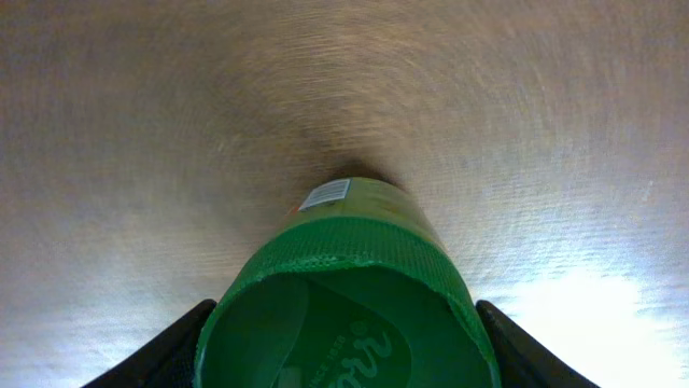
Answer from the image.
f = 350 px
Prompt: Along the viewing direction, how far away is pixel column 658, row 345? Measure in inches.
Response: 6.1 in.

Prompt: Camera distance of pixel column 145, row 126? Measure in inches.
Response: 6.0 in.

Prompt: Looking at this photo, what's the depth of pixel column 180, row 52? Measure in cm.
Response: 14.5 cm.

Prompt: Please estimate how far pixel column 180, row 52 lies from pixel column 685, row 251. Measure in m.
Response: 0.229 m.

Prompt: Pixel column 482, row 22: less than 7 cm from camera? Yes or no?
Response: No.

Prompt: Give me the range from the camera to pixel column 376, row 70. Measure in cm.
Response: 14.2 cm.

